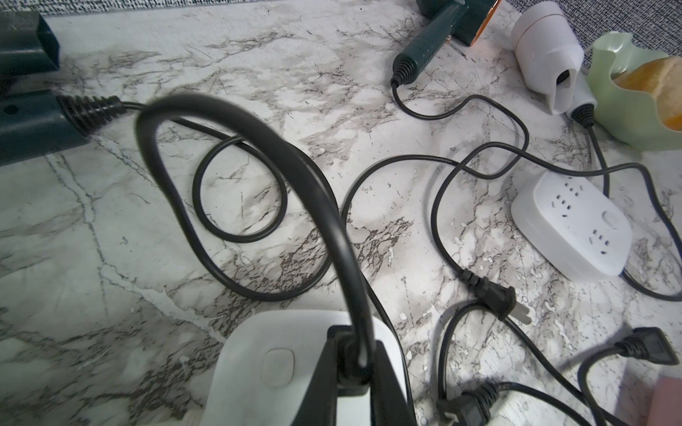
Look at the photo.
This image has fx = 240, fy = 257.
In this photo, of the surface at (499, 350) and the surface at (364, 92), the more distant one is the surface at (364, 92).
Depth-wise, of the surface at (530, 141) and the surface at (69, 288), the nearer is the surface at (69, 288).
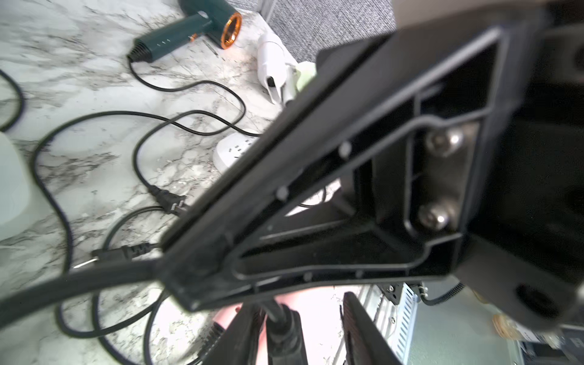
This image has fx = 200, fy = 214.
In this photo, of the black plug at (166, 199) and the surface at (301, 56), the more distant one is the surface at (301, 56).
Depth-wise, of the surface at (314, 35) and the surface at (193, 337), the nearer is the surface at (193, 337).
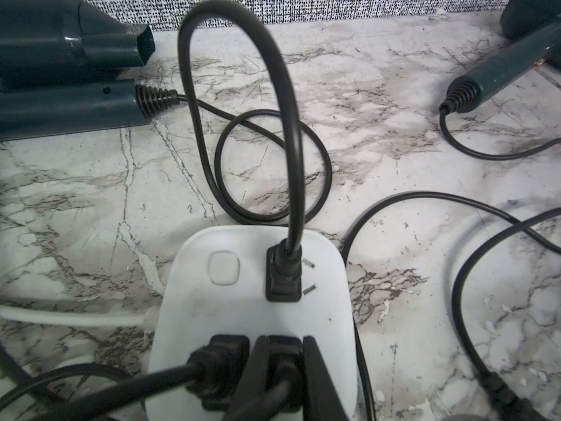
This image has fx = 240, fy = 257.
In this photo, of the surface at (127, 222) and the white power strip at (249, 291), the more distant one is the surface at (127, 222).
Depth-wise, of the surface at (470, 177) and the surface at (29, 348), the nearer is the surface at (29, 348).
